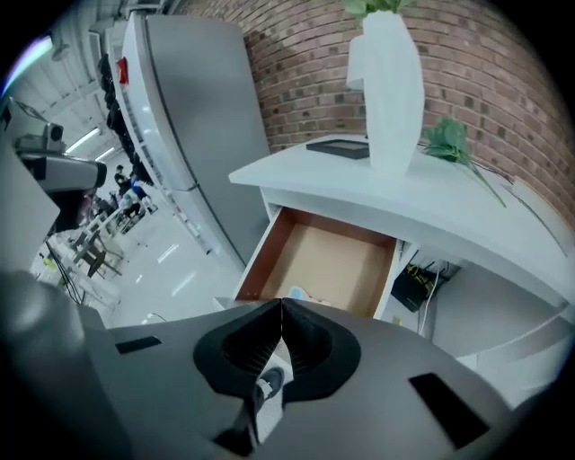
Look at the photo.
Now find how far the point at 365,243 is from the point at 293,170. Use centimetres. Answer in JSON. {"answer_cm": 26}
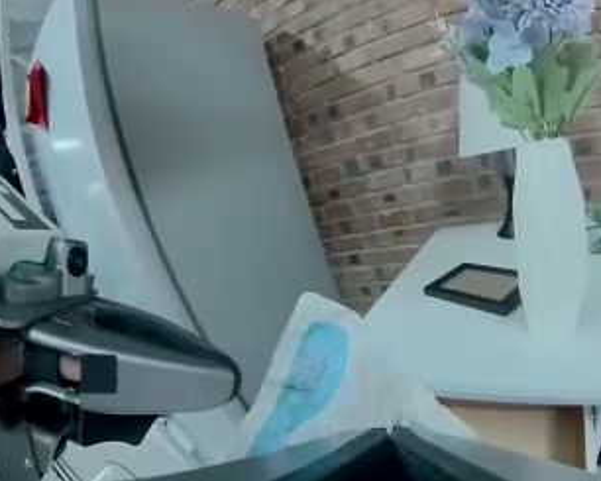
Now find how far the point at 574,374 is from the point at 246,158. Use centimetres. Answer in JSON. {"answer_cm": 79}
